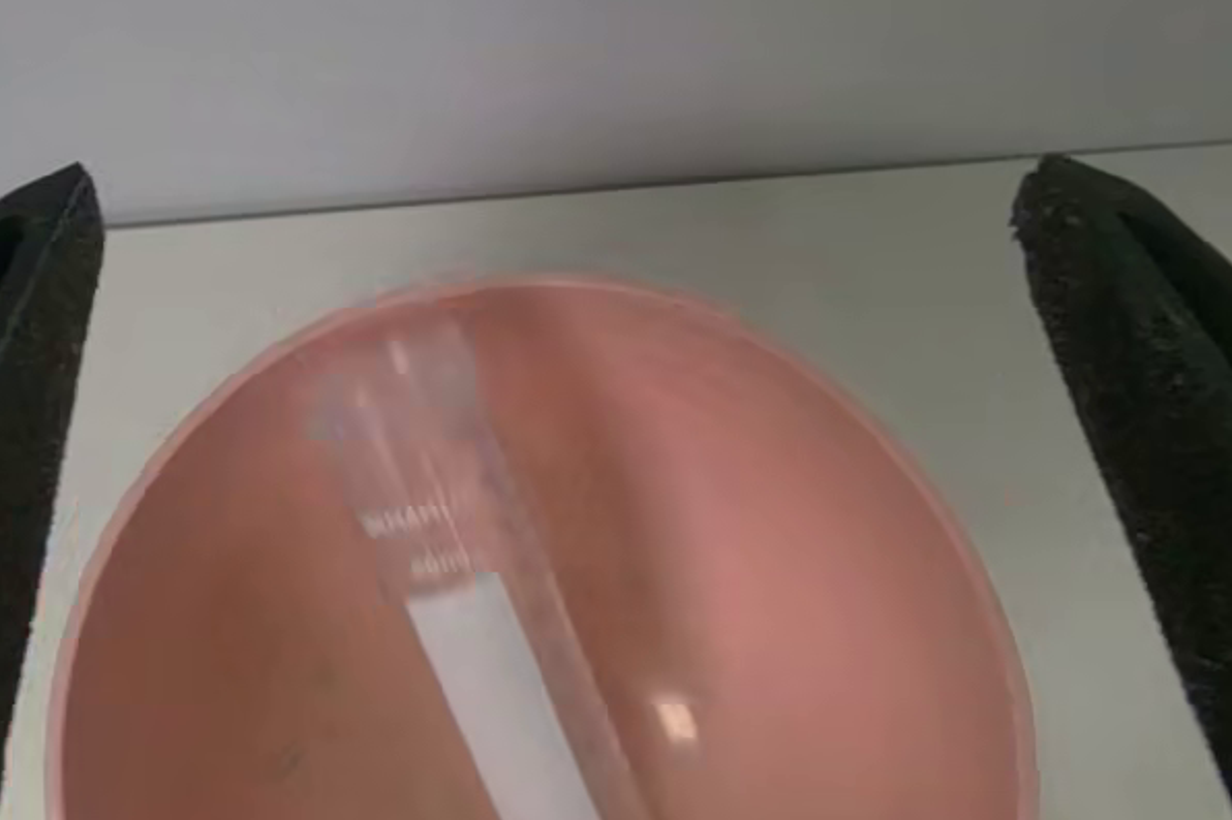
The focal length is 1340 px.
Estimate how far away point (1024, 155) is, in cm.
34.1
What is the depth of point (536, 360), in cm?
25.7
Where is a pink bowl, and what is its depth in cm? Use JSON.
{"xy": [809, 589], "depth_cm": 24.1}
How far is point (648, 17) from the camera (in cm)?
28.0
